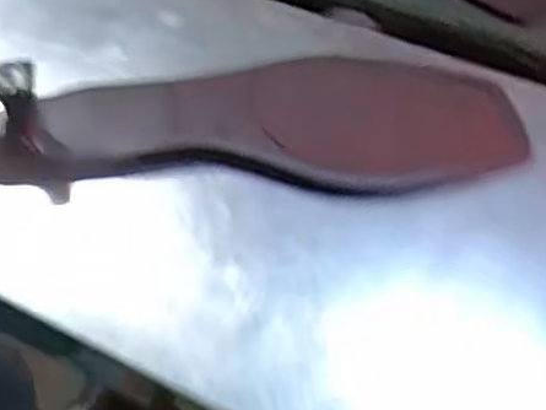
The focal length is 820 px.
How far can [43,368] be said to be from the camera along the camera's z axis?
0.807 meters

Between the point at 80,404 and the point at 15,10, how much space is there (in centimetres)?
54.5

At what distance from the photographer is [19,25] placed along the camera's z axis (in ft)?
1.269

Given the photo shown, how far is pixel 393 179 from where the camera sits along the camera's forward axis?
340mm

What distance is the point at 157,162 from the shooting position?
0.343m

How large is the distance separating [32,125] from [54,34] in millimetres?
68

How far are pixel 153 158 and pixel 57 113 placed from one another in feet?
0.162

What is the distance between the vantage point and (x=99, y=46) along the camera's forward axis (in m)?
0.383

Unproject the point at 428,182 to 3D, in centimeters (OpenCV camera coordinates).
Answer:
(6.3, -0.9, 34.3)

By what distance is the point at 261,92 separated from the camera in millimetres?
359

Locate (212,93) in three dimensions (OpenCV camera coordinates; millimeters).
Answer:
(-26, -48, 356)

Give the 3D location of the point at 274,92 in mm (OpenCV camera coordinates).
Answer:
(0, -49, 363)

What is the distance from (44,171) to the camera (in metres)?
0.342

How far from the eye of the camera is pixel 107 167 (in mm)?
342

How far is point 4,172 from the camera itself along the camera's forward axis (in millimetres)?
339
